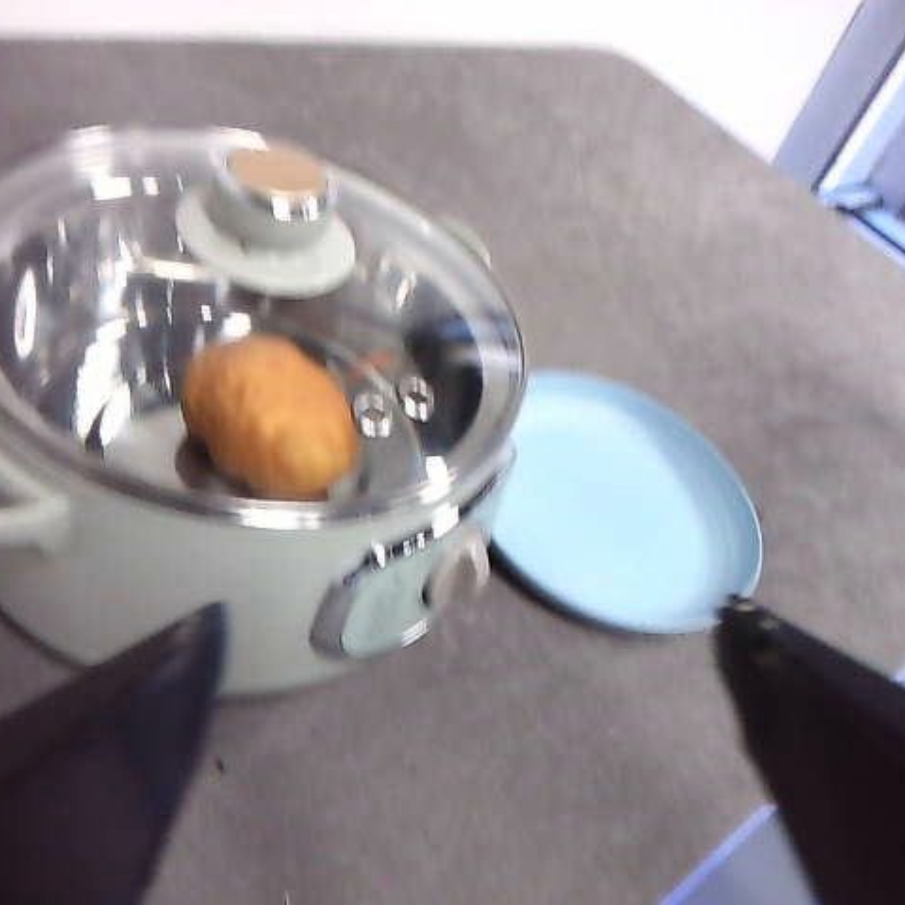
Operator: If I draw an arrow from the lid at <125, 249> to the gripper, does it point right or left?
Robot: right
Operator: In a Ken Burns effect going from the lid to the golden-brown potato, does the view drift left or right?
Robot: right
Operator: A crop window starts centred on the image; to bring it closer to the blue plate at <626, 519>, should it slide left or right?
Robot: right
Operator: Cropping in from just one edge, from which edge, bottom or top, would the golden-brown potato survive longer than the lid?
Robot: top
